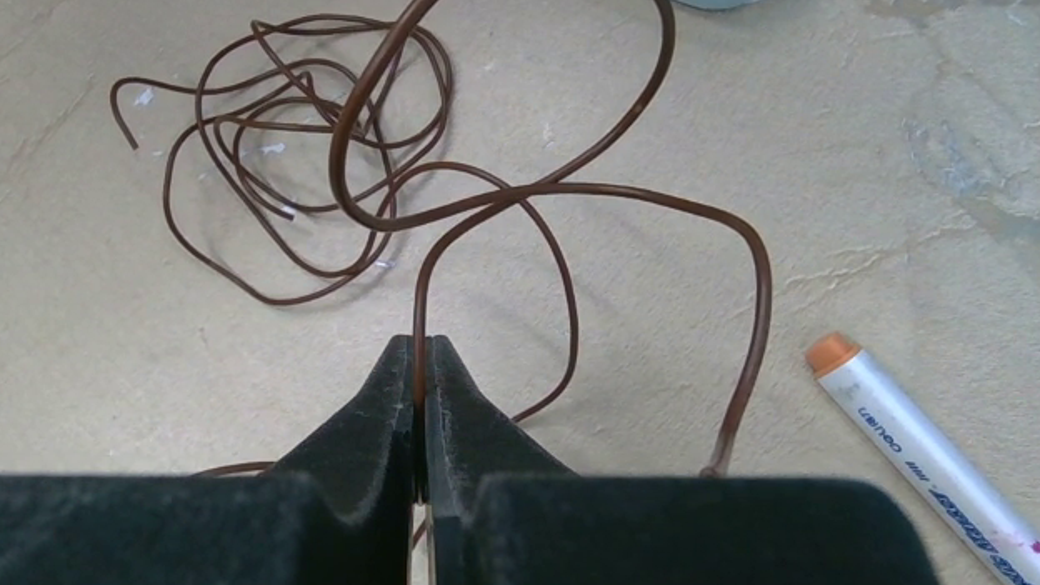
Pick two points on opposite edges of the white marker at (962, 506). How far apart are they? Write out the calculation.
Real span ≈ 1.2 cm
Endpoints: (947, 521), (988, 482)
Span in the image = √((988 - 947)² + (521 - 482)²) = 57 px
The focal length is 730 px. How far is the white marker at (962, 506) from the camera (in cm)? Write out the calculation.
Depth = focal length · real span / span in the image = 730 · 1.2 / 57 = 15.4 cm
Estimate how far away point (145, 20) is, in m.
0.256
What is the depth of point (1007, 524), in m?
0.155
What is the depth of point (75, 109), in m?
0.254
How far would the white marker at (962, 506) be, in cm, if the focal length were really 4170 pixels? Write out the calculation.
Depth = focal length · real span / span in the image = 4170 · 1.2 / 57 = 87.8 cm
